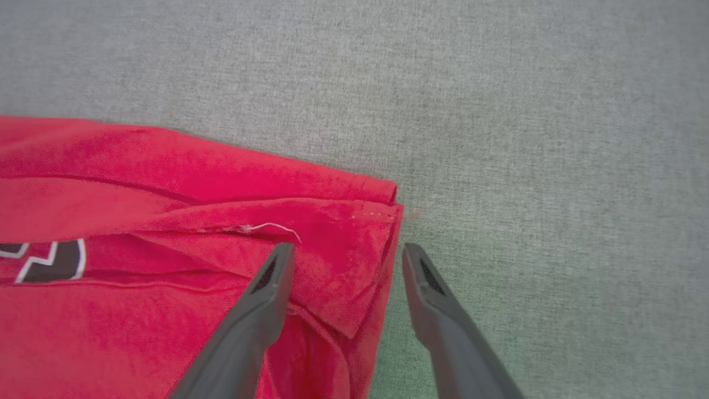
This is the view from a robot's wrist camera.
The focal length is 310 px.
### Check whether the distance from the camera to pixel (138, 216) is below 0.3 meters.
Yep

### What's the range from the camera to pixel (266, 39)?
0.163 meters

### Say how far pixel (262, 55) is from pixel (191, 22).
0.049 meters

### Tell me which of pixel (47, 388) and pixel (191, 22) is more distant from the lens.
Pixel (191, 22)

